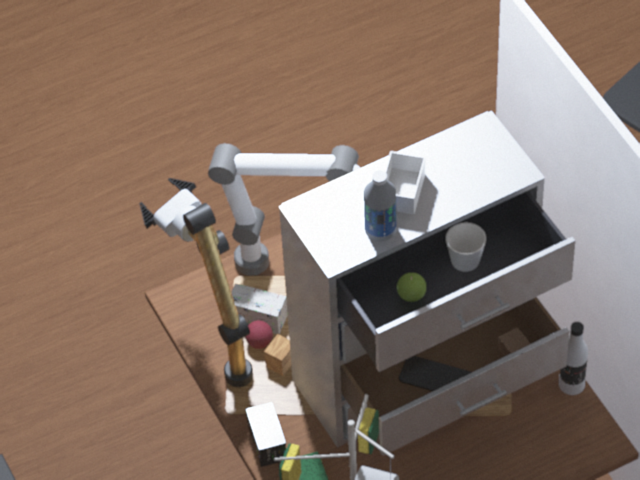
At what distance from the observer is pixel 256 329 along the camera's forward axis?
5398mm

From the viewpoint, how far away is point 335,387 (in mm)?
5076

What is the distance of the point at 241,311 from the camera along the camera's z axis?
5.443 m

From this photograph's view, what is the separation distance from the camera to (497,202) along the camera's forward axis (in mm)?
4870

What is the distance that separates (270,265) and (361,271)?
72.4 cm

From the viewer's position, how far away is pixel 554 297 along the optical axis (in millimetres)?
5894

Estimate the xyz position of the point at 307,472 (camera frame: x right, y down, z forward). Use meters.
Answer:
(-0.028, 0.526, 5.200)

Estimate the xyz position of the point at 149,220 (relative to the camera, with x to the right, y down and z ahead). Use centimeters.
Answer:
(-38.8, -4.4, 522.6)

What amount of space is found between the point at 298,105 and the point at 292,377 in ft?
5.430

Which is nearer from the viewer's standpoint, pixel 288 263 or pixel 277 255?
pixel 288 263

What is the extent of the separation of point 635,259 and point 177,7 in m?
2.298

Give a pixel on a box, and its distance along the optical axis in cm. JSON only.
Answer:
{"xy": [260, 306], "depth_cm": 542.6}

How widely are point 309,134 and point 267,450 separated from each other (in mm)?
1784

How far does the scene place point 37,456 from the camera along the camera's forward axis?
20.157 feet

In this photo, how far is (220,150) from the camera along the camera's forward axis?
5.307m

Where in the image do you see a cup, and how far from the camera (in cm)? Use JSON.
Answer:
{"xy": [465, 245], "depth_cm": 496.6}

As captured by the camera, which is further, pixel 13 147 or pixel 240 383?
pixel 13 147

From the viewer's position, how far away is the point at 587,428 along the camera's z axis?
5280 millimetres
